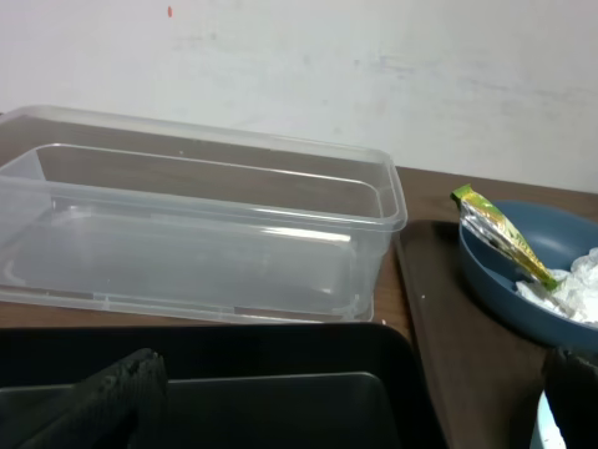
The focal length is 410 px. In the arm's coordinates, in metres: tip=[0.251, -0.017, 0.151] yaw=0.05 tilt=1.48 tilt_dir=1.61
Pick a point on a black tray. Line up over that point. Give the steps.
Black tray: pixel (307, 386)
Spot straight below the gripper: below the picture
Gap right in the picture ≈ -0.001 m
Gap up in the picture ≈ 0.112 m
Picture right, in the arm's axes = (cos(yaw), sin(yaw)) = (cos(0.05), sin(0.05)) = (0.999, 0.050)
Picture up, in the arm's axes = (-sin(yaw), cos(yaw)) = (-0.050, 0.999)
Move = gap right · picture right + gap up · picture up = -0.001 · (0.999, 0.050) + 0.112 · (-0.050, 0.999) = (-0.007, 0.112) m
New position = tip + move = (0.251, -0.017) + (-0.007, 0.112) = (0.244, 0.095) m
Length of the move = √((-0.007)² + 0.112²) = 0.112 m
Lined up before moving (within 0.02 m)? 0.112 ≥ 0.02, so no
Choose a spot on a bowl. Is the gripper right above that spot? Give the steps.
Bowl: pixel (562, 235)
Spot straight below the gripper: below the picture
Gap right in the picture ≈ 0.260 m
Gap up in the picture ≈ 0.316 m
Picture right, in the arm's axes = (cos(yaw), sin(yaw)) = (cos(0.05), sin(0.05)) = (0.999, 0.050)
Picture up, in the arm's axes = (-sin(yaw), cos(yaw)) = (-0.050, 0.999)
Move = gap right · picture right + gap up · picture up = 0.260 · (0.999, 0.050) + 0.316 · (-0.050, 0.999) = (0.244, 0.329) m
New position = tip + move = (0.251, -0.017) + (0.244, 0.329) = (0.495, 0.312) m
Length of the move = √(0.244² + 0.329²) = 0.410 m
Lined up (within 0.02 m)? 0.410 ≥ 0.02, so no
